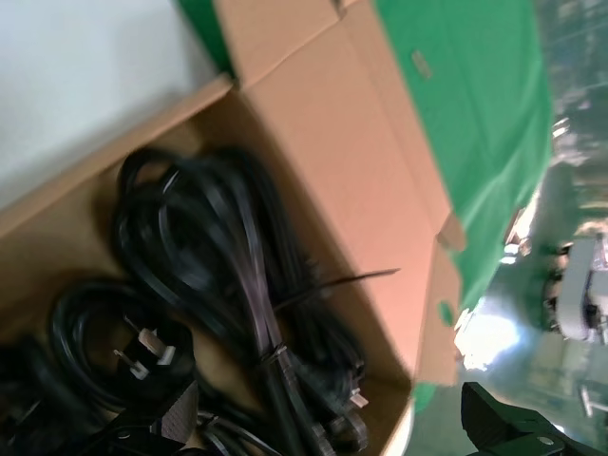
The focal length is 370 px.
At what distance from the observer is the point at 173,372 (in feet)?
0.555

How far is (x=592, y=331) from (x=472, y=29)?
3447 mm

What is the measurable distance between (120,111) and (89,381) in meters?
0.130

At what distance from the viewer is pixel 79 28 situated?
0.580ft

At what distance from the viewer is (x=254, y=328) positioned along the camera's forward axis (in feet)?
0.587

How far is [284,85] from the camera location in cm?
20.8

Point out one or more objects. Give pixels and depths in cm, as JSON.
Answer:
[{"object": "plug", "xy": [142, 347], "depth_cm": 17.3}]

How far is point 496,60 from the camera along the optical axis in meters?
0.503

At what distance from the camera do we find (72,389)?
15.7cm

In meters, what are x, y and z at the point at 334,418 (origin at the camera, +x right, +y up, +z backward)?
(0.016, -0.103, -0.203)

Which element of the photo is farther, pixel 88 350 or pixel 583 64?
pixel 583 64

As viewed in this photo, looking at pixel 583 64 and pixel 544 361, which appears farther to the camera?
pixel 583 64

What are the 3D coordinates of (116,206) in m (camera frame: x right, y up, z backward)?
(-0.088, 0.011, -0.171)

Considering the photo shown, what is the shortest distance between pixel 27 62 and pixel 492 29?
0.533m

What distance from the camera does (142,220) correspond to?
6.57 inches

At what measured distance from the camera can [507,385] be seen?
2.759 m

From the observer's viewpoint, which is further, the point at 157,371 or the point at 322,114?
the point at 322,114

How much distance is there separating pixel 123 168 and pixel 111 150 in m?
0.037
